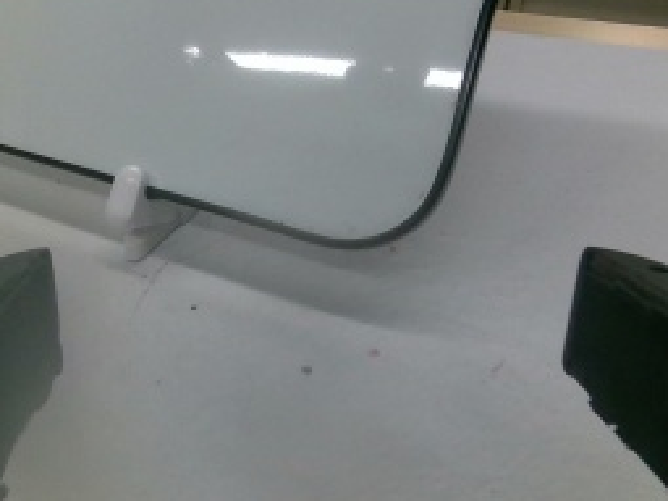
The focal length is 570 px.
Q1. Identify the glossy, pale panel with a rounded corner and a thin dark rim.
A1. It looks like a whiteboard.

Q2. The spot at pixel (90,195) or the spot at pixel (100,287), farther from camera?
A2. Between the spot at pixel (100,287) and the spot at pixel (90,195), the one that lies farther from the camera is the spot at pixel (90,195).

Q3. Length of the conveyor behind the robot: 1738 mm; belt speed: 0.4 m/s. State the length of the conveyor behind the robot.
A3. 1738 mm

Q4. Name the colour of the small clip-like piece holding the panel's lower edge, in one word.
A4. White

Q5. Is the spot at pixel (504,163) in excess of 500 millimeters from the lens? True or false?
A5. False.

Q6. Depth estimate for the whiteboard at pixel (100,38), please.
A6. The distance from the camera to the whiteboard at pixel (100,38) is 206 millimeters.

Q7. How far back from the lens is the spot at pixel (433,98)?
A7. Relative to the camera, the spot at pixel (433,98) sits at a depth of 174 millimeters.

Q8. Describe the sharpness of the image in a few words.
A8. Slightly soft and grainy.

